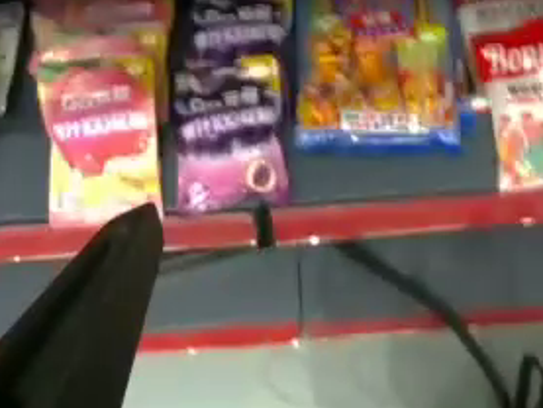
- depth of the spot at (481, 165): 61.7 centimeters
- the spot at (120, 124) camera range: 64.8 centimeters
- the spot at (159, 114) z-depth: 66.3 centimeters
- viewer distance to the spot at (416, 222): 63.1 centimeters
